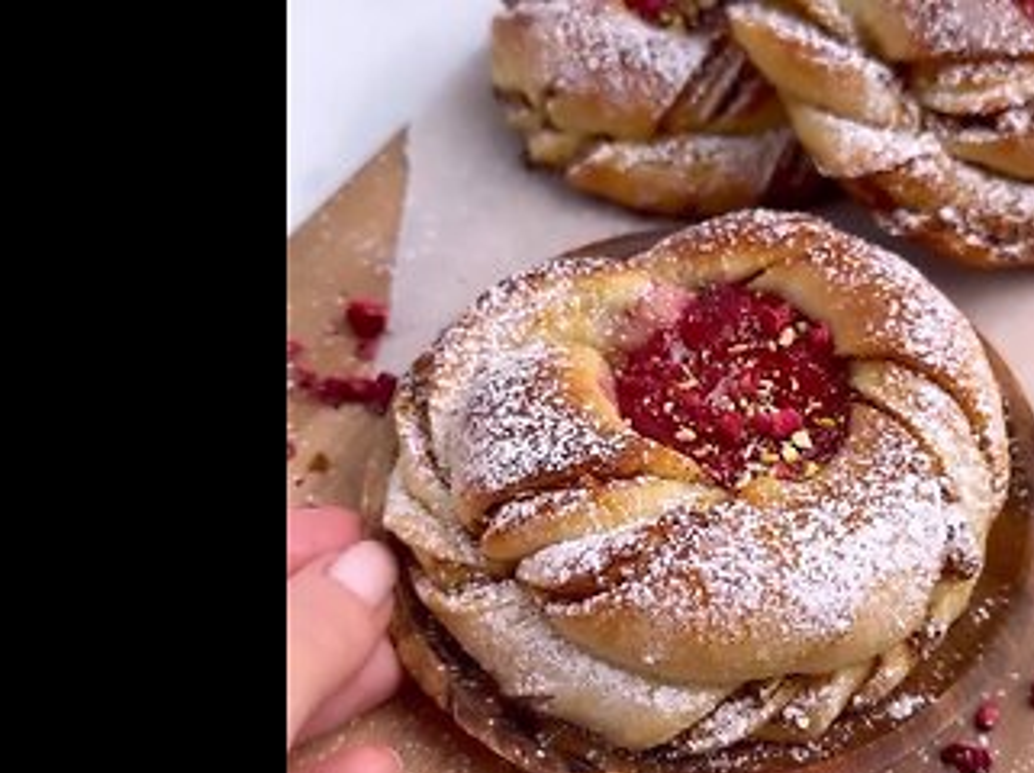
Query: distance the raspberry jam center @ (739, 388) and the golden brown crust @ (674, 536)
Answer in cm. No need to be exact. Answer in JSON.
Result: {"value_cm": 4}
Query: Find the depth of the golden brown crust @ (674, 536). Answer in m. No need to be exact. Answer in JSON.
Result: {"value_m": 0.45}
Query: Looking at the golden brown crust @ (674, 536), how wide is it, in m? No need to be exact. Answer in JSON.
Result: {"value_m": 0.11}
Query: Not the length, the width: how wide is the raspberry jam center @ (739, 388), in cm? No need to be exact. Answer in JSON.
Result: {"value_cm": 4}
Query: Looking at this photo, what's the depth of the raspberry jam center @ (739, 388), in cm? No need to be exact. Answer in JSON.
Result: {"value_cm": 48}
